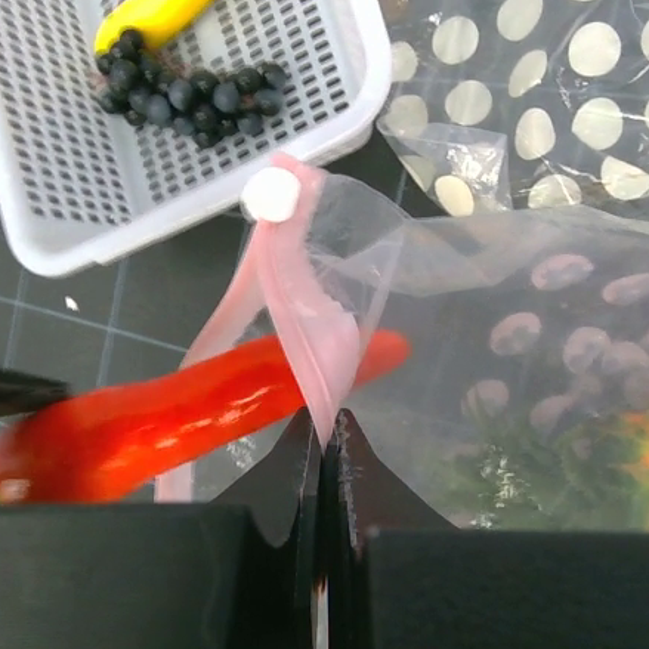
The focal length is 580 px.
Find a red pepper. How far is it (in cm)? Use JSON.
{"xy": [90, 447], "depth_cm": 16.5}
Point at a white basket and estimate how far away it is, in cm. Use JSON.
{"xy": [90, 188], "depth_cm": 41.7}
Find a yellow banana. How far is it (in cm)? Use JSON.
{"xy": [166, 21], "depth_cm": 41.5}
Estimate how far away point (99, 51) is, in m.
0.43
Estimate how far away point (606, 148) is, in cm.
33.1
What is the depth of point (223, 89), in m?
0.38
